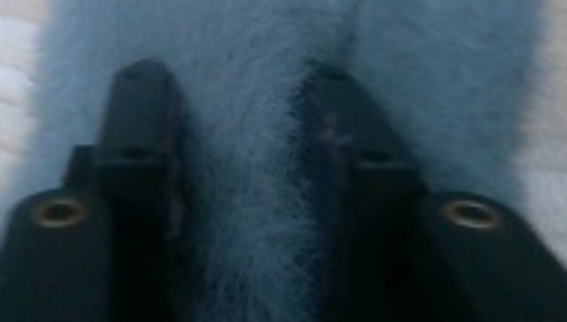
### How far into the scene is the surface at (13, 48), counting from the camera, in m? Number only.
0.131

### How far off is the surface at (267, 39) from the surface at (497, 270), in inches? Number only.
2.3

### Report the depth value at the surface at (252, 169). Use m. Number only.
0.099

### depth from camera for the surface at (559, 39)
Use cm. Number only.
14.2

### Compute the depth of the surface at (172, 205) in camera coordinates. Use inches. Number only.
3.0

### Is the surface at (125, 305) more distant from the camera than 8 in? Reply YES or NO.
NO.

